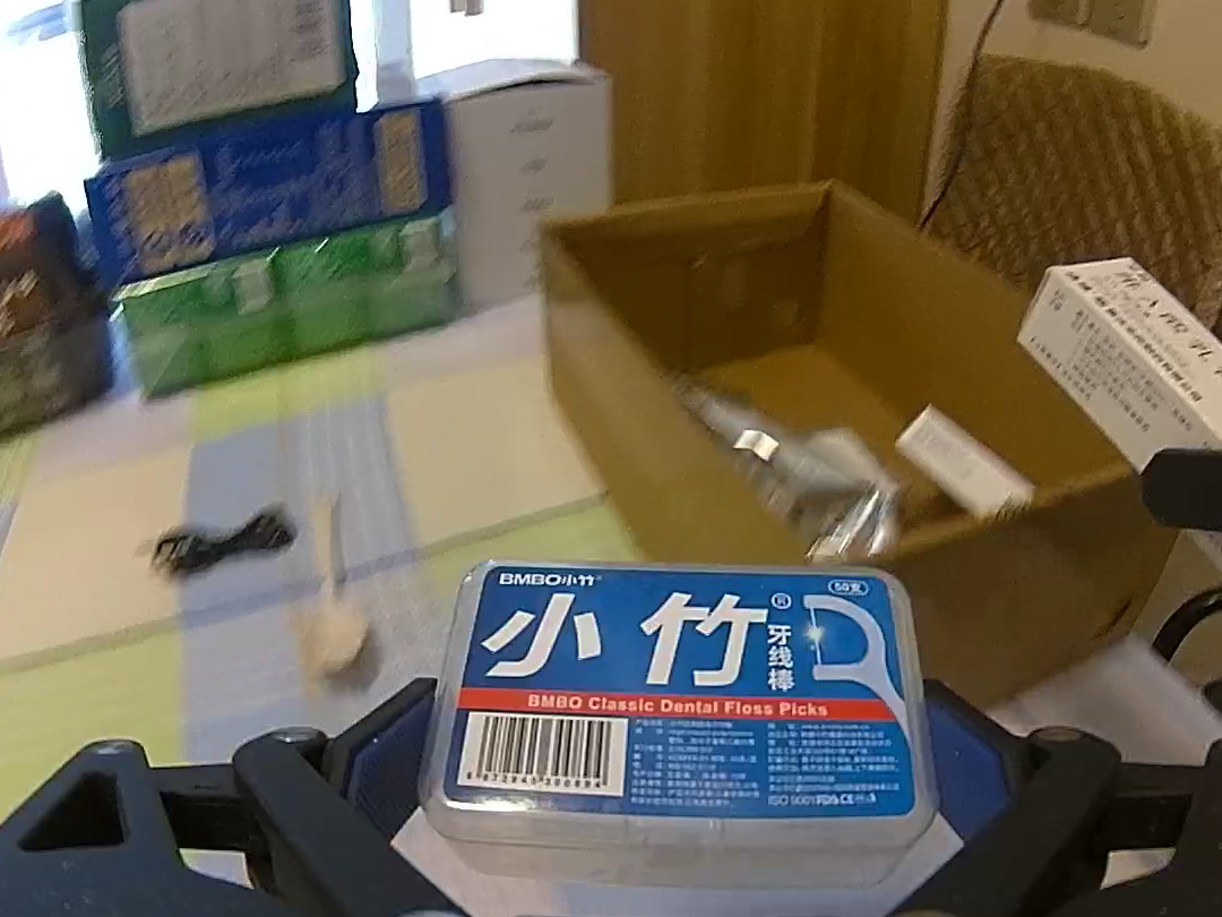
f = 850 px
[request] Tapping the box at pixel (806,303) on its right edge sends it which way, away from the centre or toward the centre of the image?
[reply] toward the centre
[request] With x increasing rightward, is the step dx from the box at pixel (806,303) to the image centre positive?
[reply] no
